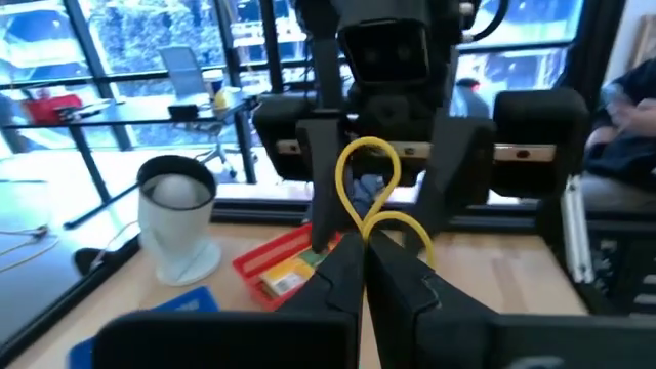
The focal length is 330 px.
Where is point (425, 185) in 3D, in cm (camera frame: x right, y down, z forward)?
(4.6, -0.1, 16.3)

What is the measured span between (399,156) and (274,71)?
1.04m

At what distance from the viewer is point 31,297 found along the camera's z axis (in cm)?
174.9

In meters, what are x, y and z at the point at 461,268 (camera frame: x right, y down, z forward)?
(0.199, 0.122, 0.504)

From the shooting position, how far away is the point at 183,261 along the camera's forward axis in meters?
0.53

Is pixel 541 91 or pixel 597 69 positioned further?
pixel 597 69

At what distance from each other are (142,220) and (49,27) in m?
4.02

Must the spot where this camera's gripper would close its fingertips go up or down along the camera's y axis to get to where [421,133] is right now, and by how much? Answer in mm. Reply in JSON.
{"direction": "up", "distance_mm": 51}

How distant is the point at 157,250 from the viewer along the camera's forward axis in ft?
1.61

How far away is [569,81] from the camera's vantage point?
439mm

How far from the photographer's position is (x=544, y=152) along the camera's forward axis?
17.8 centimetres

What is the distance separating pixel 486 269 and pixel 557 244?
5.12 inches

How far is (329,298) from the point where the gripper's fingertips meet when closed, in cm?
4.8

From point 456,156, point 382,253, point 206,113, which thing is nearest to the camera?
point 382,253

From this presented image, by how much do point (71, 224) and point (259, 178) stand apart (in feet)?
4.62

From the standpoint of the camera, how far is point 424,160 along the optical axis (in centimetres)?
20.5

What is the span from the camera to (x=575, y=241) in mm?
471

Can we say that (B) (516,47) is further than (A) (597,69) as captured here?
Yes

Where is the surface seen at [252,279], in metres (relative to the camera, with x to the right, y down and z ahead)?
(-0.114, 0.134, 0.483)

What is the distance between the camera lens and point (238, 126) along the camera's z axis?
7.456ft

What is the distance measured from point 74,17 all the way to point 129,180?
1.71 metres

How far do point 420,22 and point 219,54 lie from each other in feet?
11.37

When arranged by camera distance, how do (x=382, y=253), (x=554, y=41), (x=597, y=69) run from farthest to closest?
(x=554, y=41)
(x=597, y=69)
(x=382, y=253)

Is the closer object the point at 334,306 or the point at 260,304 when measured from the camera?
the point at 334,306

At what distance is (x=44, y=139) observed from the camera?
3625 millimetres

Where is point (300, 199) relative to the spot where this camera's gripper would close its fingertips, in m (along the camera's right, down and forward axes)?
(-0.074, 0.005, 0.591)

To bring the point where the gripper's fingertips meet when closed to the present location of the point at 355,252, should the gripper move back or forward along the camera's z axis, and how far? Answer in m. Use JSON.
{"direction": "back", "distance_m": 0.024}
